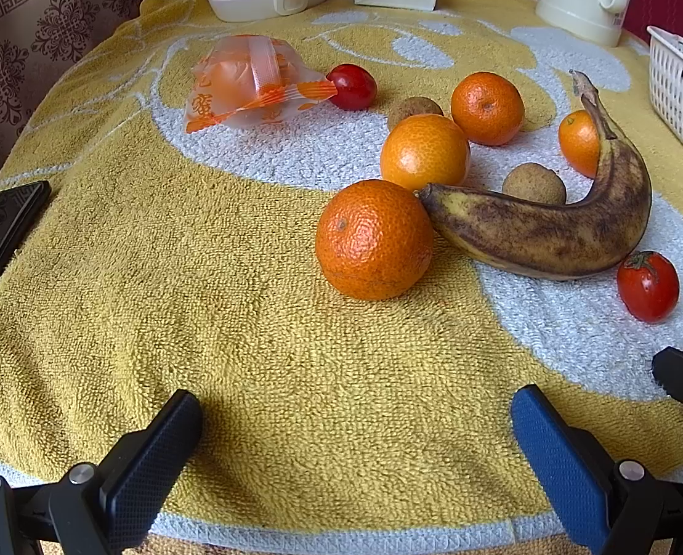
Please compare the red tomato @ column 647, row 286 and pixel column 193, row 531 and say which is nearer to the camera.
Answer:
pixel column 193, row 531
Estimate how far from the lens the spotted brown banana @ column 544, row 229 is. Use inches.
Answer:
around 4.4 in
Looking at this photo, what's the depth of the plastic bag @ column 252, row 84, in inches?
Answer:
around 6.4 in
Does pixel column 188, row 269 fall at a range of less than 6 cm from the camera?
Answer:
no
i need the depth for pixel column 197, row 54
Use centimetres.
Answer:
around 25.6 cm
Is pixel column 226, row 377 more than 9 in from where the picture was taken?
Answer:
no
